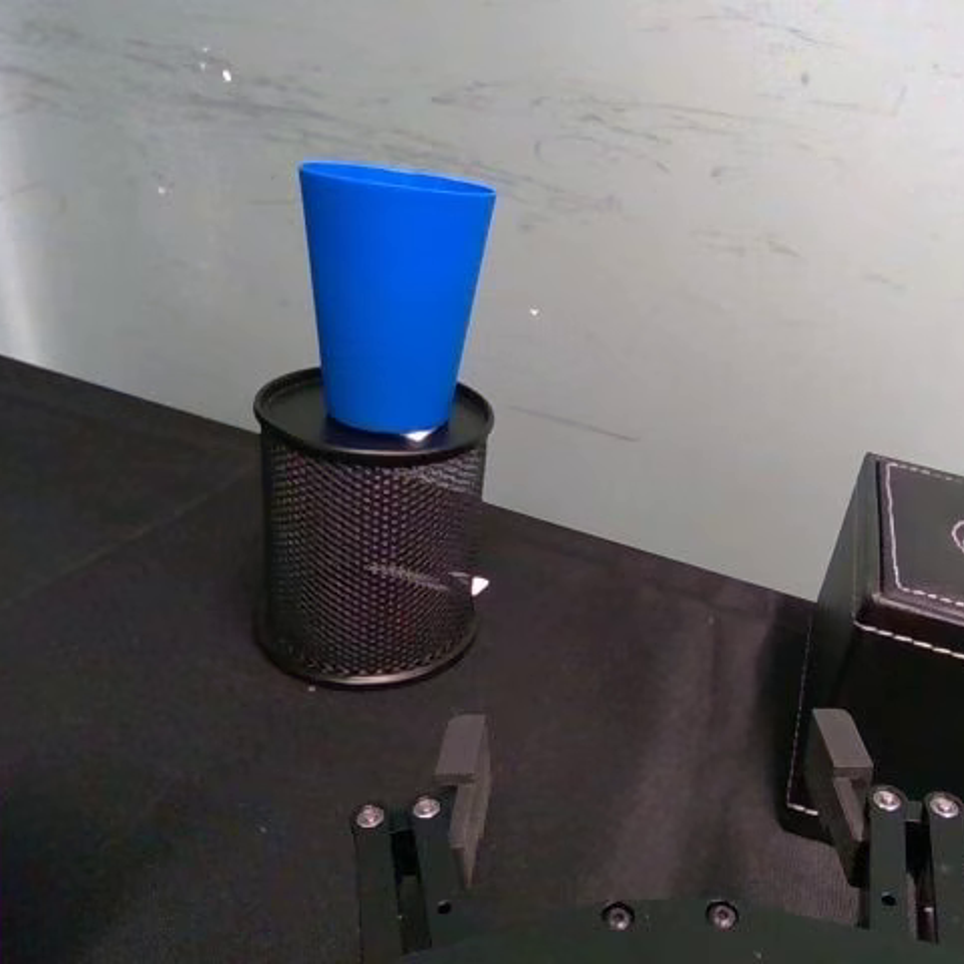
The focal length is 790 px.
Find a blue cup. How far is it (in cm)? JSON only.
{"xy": [394, 235], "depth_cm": 23.6}
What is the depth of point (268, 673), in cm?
29.4
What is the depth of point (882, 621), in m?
0.227
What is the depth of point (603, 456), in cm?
70.6
